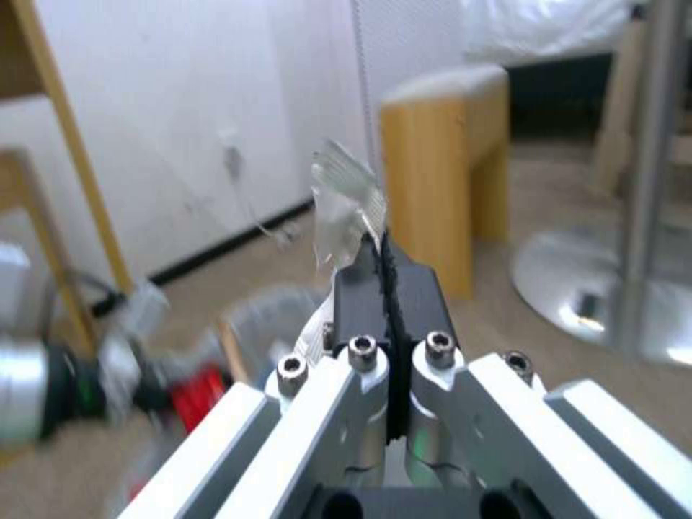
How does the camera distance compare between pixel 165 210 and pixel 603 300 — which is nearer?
pixel 603 300

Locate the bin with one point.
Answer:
(267, 318)

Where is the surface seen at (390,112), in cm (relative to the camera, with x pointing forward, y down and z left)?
(90.5, -27.8, -12.0)

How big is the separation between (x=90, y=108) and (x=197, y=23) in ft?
1.433

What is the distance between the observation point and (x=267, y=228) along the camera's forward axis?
1591 millimetres

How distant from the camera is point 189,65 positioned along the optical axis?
1.316 metres

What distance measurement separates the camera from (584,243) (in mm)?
1001

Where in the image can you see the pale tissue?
(345, 210)

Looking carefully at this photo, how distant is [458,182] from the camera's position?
0.838 meters

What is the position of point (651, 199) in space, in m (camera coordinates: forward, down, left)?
(0.754, -0.092, -0.671)

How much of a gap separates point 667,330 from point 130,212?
154.2 cm

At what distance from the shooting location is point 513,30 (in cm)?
184.8

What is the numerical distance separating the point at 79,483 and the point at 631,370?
1.106 meters

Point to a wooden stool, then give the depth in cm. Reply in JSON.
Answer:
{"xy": [440, 181], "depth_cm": 87.0}

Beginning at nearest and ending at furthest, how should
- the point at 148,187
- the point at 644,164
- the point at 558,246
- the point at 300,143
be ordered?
the point at 644,164, the point at 558,246, the point at 148,187, the point at 300,143

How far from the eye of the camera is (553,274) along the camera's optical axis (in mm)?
919

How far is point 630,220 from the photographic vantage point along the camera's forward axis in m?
0.791

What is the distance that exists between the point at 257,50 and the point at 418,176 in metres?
0.920

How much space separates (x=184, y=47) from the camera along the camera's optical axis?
51.16 inches

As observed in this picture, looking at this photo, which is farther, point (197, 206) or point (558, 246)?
point (197, 206)
